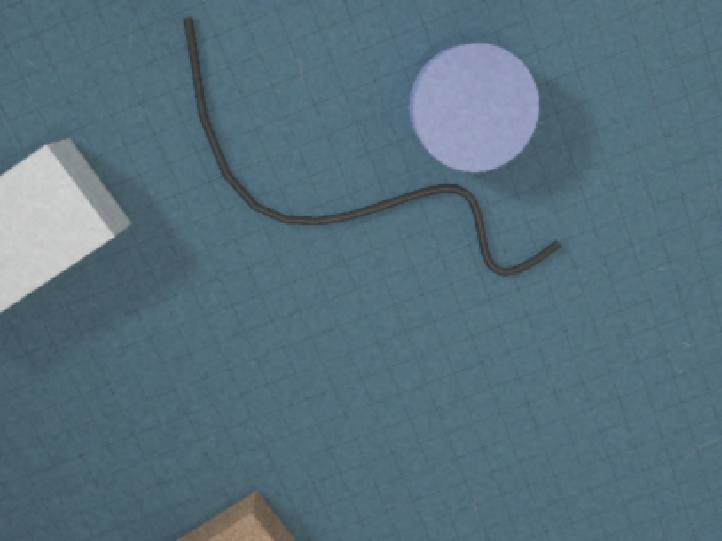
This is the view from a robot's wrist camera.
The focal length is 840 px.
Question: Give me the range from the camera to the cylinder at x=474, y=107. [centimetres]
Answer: 35.6 cm.

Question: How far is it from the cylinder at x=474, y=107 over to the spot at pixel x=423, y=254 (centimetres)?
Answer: 7.6 cm.

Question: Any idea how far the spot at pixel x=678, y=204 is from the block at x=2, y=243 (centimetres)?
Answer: 30.4 cm.

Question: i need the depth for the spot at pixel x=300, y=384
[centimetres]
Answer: 41.0 cm.

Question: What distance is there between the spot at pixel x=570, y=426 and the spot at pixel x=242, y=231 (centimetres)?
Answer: 18.9 cm.

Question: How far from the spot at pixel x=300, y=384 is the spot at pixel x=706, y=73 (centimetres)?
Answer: 23.7 cm.

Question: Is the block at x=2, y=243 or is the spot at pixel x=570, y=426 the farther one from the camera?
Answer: The spot at pixel x=570, y=426.

